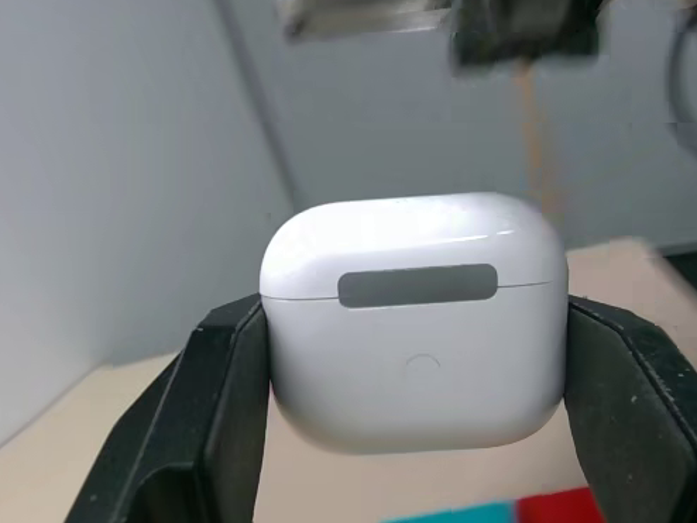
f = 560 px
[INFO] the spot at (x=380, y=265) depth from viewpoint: 9 cm
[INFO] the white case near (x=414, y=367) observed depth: 9 cm
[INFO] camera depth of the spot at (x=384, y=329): 9 cm
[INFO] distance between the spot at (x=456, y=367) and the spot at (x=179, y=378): 4 cm
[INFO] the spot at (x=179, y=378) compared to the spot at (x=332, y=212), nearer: The spot at (x=179, y=378)
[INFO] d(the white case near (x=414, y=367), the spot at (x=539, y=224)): 3 cm
